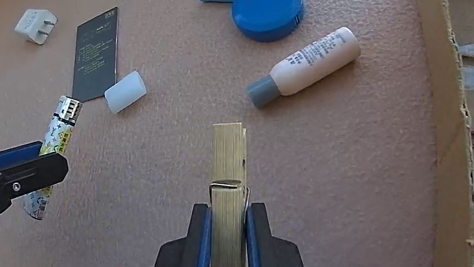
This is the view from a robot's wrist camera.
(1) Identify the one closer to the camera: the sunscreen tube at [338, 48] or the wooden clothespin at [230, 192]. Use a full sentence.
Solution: Comparing the sunscreen tube at [338, 48] and the wooden clothespin at [230, 192], the smaller distance from the camera belongs to the wooden clothespin.
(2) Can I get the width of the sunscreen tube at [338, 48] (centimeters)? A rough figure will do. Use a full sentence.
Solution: The span of the sunscreen tube at [338, 48] from edge to edge is 2 cm.
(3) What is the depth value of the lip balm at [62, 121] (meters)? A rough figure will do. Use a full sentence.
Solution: The lip balm at [62, 121] has a depth from the camera of 0.17 m.
